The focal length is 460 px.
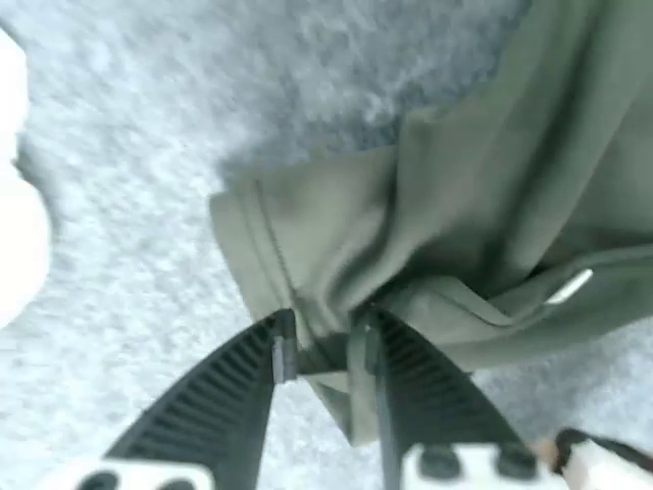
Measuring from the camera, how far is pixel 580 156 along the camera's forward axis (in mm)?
151

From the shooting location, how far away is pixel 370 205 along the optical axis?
160 mm

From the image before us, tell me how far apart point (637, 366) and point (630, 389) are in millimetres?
13

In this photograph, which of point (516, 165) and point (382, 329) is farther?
point (516, 165)

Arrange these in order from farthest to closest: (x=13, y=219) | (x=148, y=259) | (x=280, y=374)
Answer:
1. (x=148, y=259)
2. (x=13, y=219)
3. (x=280, y=374)

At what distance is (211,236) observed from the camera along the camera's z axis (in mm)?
178

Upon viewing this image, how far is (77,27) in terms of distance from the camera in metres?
0.147

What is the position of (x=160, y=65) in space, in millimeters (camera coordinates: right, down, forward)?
(-54, -60, 153)

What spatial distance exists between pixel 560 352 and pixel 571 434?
0.049m

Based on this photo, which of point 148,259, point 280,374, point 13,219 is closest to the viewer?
point 280,374

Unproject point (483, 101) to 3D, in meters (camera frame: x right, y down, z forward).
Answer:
(0.053, -0.048, 0.154)

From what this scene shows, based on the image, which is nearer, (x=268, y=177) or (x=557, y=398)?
(x=268, y=177)

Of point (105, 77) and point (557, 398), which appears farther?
point (557, 398)

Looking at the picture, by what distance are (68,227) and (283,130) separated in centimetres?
9.0

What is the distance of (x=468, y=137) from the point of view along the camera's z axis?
15.3 centimetres

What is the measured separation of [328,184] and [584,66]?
0.299 feet

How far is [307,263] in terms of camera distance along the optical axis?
16.8 centimetres

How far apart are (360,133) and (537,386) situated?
5.58 inches

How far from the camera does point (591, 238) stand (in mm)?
167

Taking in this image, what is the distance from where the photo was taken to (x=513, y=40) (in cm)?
15.2

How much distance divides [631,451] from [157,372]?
0.766 ft

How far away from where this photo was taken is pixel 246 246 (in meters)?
0.173

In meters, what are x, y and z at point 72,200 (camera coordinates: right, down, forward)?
(-0.093, -0.017, 0.171)
